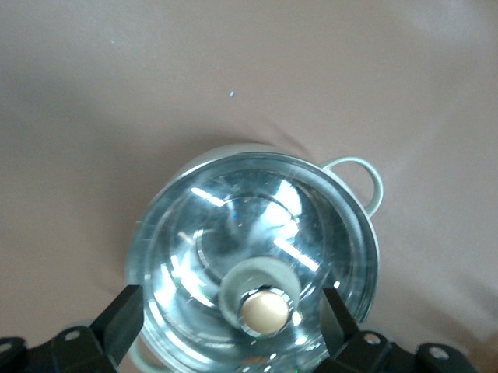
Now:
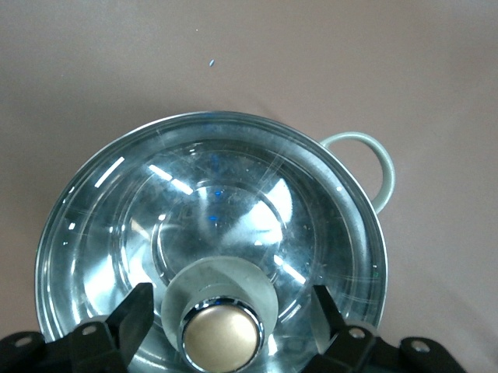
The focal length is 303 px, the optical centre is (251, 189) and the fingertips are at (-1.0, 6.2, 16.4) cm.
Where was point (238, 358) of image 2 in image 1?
[277, 325]
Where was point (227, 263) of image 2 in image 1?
[263, 261]
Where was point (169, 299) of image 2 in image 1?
[224, 289]
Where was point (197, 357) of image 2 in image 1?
[250, 325]
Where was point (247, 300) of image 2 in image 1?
[279, 286]
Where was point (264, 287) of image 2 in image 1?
[290, 276]
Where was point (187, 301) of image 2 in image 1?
[238, 290]
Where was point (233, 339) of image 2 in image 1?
[273, 313]
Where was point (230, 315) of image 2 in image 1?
[269, 297]
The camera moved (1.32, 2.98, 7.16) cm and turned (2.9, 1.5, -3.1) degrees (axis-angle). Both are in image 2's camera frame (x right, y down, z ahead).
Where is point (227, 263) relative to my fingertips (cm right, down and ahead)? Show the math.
Same point in image 1: (263, 261)
Lens distortion: small
Corrected for the turn = (263, 261) rotated by (-2.9, -1.5, 3.1) degrees = (251, 278)
Disparity in x = 251 - 227 = 24 px
Pixels from centre = 251 - 251 = 0 px
Depth = (focal length * move right - pixels from centre * move ahead) / disparity = (303 * 1.32 - 0 * 7.16) / 24 = (399.96 - 0) / 24 = 399.96 / 24 = 16.7 cm
Right of the camera = (x - centre x) * depth / focal length = (227 - 251) * 16.7 / 303 = -1.3 cm
Down from the camera = (y - centre y) * depth / focal length = (263 - 189) * 16.7 / 303 = 4.1 cm
From the fingertips = (right, down, depth) - fingertips = (-1.3, 4.1, 16.7) - (-1.0, 6.2, 16.4) = (-0.3, -2.1, 0.3) cm
Would the fingertips close on that exact spot? no
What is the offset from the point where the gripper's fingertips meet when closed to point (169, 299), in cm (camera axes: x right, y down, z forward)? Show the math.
Same point in image 1: (224, 289)
Lens distortion: small
Corrected for the turn = (224, 289) rotated by (-2.9, -1.5, 3.1) degrees = (210, 305)
Disparity in x = 210 - 169 = 41 px
Pixels from centre = 210 - 251 = -41 px
Depth = (focal length * move right - pixels from centre * move ahead) / disparity = (303 * 1.32 - (-41) * 7.16) / 41 = (399.96 - (-293.56)) / 41 = 693.52 / 41 = 16.9 cm
Right of the camera = (x - centre x) * depth / focal length = (169 - 251) * 16.9 / 303 = -4.6 cm
Down from the camera = (y - centre y) * depth / focal length = (299 - 189) * 16.9 / 303 = 6.1 cm
From the fingertips = (right, down, depth) - fingertips = (-4.6, 6.1, 16.9) - (-1.0, 6.2, 16.4) = (-3.6, -0.1, 0.5) cm
Would the fingertips close on that exact spot? maybe
